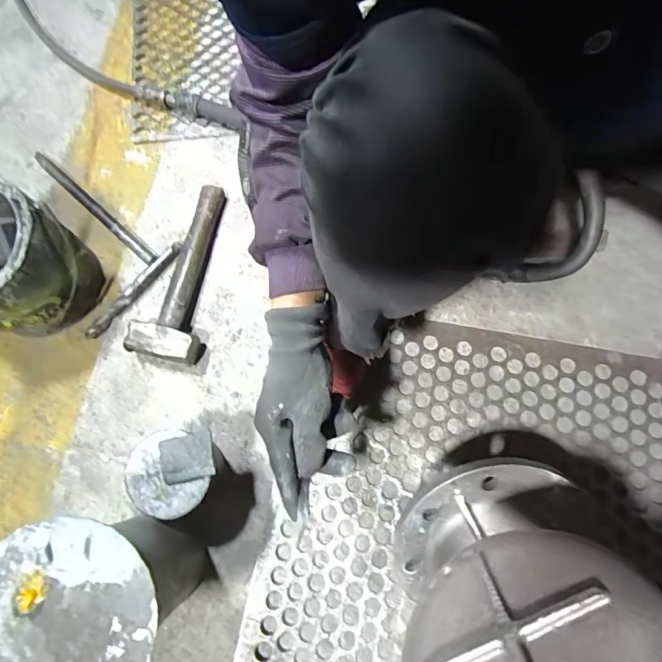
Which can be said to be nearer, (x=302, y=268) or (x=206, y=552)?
(x=302, y=268)

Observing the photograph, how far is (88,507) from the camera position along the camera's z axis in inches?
21.48

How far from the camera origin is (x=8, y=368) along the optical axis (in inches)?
23.55

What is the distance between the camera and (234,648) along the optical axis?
0.506 m

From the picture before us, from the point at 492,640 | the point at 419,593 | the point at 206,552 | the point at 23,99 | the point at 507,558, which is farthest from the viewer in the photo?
the point at 23,99

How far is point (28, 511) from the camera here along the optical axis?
54.3cm

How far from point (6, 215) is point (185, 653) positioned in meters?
0.558

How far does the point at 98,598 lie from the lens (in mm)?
338

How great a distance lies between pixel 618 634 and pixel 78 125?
33.85 inches

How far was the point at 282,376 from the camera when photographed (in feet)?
1.212

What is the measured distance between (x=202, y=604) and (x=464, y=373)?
43.3cm

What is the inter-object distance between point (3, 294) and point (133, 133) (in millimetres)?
329

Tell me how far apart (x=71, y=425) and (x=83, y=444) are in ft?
0.110

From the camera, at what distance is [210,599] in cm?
52.3

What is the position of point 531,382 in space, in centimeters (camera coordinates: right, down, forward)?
(26.8, 6.8, 58.5)

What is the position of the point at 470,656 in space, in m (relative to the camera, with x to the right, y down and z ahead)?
(0.092, 0.216, 0.290)

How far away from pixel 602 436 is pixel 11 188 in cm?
77.0

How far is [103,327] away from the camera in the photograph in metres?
0.597

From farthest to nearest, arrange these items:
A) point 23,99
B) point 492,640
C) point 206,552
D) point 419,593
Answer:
1. point 23,99
2. point 206,552
3. point 419,593
4. point 492,640

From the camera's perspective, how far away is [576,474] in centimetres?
55.4

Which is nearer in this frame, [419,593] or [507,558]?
[507,558]

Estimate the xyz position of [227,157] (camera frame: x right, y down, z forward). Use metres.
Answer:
(-0.163, -0.272, 0.687)

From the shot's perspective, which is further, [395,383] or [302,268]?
[395,383]
